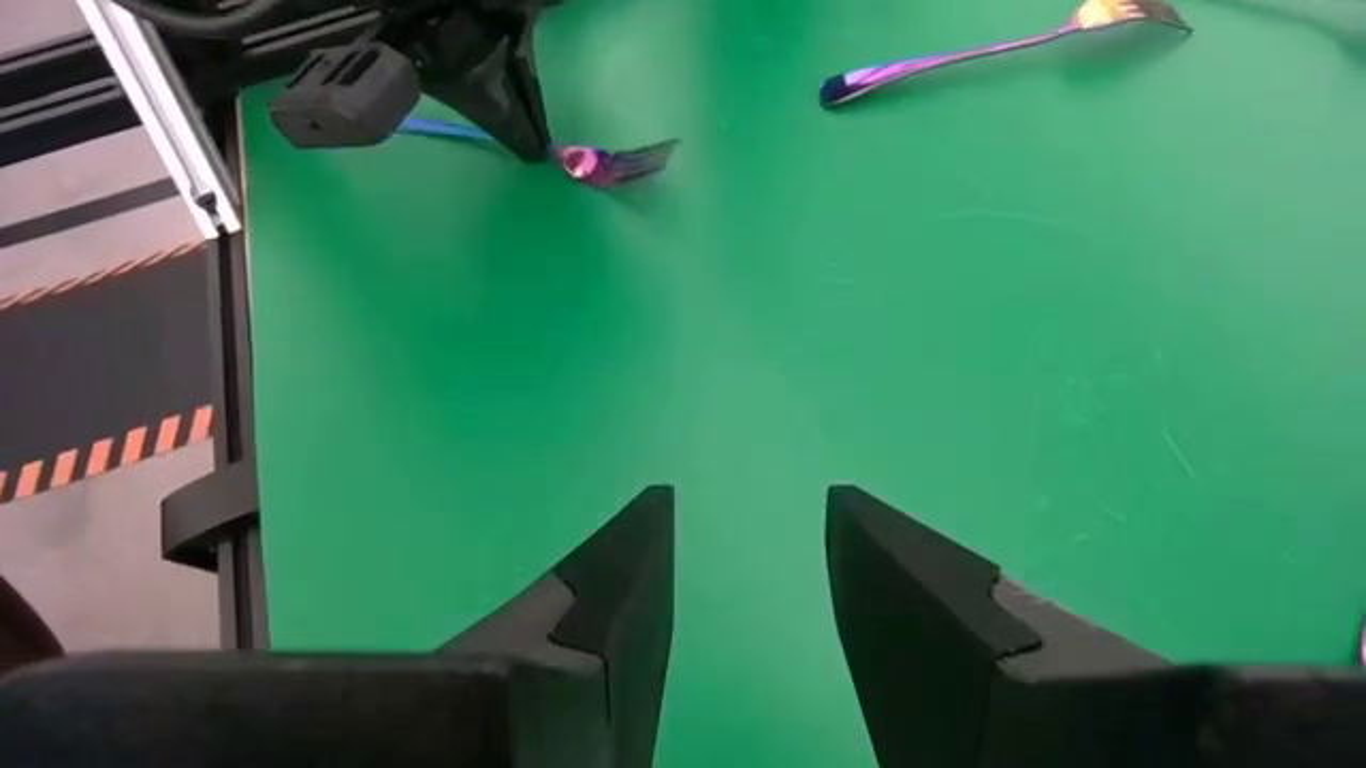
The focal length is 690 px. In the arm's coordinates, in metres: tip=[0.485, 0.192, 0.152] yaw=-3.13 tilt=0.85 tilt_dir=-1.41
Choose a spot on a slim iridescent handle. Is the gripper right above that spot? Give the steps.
Slim iridescent handle: at (846, 86)
Where the gripper would land: (784, 637)
Error right in the image: about 0.047 m
Error up in the image: about 0.267 m
Image right, in the arm's axes = (cos(yaw), sin(yaw)) = (cos(-3.13), sin(-3.13)) = (-1.000, -0.012)
Image up, in the arm's axes = (-sin(yaw), cos(yaw)) = (0.012, -1.000)
Move = error right * image right + error up * image up = 0.047 * (-1.000, -0.012) + 0.267 * (0.012, -1.000) = (-0.044, -0.268) m
New position = tip + move = (0.485, 0.192) + (-0.044, -0.268) = (0.441, -0.076) m
Length of the move = sqrt((-0.044)^2 + (-0.268)^2) = 0.272 m
Lined up (within 0.02 m)? 0.272 >= 0.02, so no
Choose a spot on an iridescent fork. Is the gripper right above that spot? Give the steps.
Iridescent fork: at (600, 167)
Where the gripper would land: (784, 637)
Error right in the image: about -0.077 m
Error up in the image: about 0.223 m
Image right, in the arm's axes = (cos(yaw), sin(yaw)) = (cos(-3.13), sin(-3.13)) = (-1.000, -0.012)
Image up, in the arm's axes = (-sin(yaw), cos(yaw)) = (0.012, -1.000)
Move = error right * image right + error up * image up = -0.077 * (-1.000, -0.012) + 0.223 * (0.012, -1.000) = (0.080, -0.222) m
New position = tip + move = (0.485, 0.192) + (0.080, -0.222) = (0.565, -0.030) m
Length of the move = sqrt(0.080^2 + (-0.222)^2) = 0.236 m
Lined up (within 0.02 m)? 0.236 >= 0.02, so no
